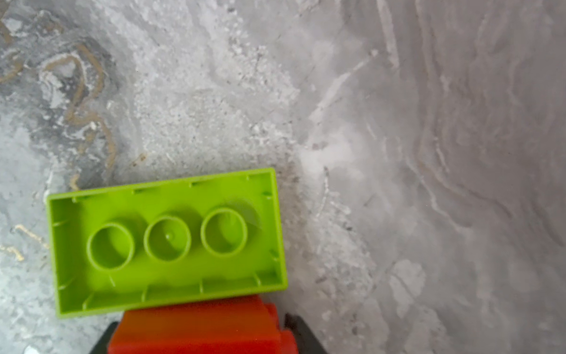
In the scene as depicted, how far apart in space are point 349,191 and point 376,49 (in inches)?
1.77

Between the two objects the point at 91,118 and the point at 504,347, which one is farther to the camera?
the point at 504,347

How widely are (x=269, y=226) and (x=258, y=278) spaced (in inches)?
0.57

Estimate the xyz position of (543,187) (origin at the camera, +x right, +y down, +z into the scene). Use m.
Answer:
(0.082, 0.002, 0.131)

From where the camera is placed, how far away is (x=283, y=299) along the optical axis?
10.8cm

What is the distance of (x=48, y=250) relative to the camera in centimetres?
8.7

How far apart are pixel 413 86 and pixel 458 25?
0.03 meters

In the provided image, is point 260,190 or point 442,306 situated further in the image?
point 442,306

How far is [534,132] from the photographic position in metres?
0.13

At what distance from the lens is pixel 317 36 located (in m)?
0.11

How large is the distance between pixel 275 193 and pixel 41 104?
78mm

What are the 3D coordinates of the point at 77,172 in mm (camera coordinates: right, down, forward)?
(-65, -1, 89)

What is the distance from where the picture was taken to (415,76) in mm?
118

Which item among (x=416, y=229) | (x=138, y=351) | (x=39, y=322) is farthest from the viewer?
(x=416, y=229)

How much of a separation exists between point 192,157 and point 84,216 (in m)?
0.04

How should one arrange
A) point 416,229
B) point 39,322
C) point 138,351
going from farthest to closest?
point 416,229
point 39,322
point 138,351

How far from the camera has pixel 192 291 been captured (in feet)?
0.29

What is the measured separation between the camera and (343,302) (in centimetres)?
11.3

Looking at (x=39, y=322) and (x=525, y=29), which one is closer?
(x=39, y=322)

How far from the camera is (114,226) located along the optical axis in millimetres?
82

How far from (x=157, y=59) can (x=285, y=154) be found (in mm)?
51

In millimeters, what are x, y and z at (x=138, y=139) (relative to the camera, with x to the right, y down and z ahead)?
(-46, -11, 94)

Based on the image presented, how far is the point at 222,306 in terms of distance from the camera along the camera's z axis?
3.54 inches
